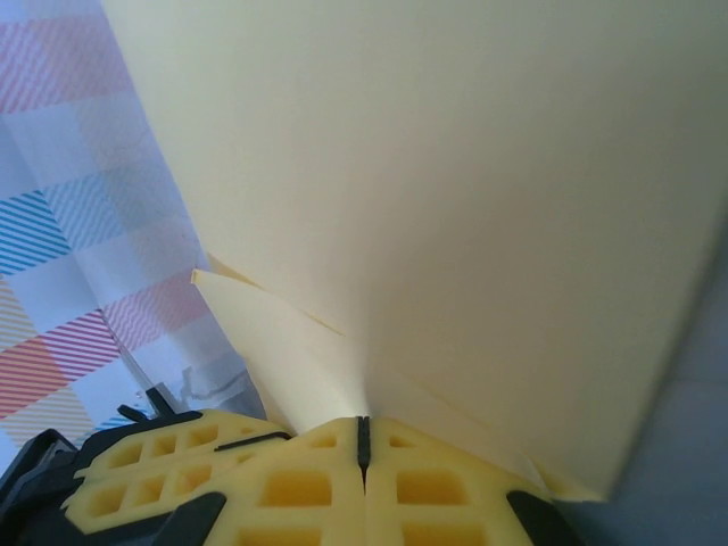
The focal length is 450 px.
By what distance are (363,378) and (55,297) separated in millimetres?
629

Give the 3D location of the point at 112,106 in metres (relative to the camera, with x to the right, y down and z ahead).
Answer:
(-0.079, -0.054, 0.143)

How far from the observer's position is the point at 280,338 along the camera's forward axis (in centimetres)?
11.4

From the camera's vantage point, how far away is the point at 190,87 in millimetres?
91

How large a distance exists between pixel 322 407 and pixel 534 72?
0.310 feet

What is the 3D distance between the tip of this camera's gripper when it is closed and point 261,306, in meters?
0.044

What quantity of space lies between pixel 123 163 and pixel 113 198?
0.050m

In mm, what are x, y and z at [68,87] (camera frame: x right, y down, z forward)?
(-117, -76, 178)

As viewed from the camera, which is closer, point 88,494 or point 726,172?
point 726,172

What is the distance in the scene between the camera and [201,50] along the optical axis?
0.265 feet

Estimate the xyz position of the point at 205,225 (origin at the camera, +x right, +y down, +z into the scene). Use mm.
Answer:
(-42, -13, 123)

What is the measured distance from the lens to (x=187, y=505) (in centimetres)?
6.1

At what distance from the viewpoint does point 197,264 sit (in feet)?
0.483

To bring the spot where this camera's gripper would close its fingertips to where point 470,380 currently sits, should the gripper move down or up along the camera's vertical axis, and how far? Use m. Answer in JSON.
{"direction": "up", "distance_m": 0.020}

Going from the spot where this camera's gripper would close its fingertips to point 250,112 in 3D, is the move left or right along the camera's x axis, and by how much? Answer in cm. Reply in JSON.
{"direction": "left", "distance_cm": 2.0}

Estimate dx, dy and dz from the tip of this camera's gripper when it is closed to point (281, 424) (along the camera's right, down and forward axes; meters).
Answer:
(-0.027, 0.015, 0.055)

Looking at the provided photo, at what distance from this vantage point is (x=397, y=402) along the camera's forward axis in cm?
8.3

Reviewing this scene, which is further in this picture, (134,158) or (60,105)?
(60,105)

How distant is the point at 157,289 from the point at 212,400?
0.066 meters

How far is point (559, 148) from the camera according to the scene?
4.0 cm

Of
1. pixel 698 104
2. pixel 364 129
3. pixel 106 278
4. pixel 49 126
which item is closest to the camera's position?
pixel 698 104

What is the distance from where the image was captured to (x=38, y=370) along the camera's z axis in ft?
1.925

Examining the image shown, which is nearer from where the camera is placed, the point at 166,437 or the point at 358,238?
the point at 358,238

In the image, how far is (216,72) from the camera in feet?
0.262

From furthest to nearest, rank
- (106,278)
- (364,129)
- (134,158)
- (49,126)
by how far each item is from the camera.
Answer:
(106,278), (49,126), (134,158), (364,129)

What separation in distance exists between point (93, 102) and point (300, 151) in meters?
0.129
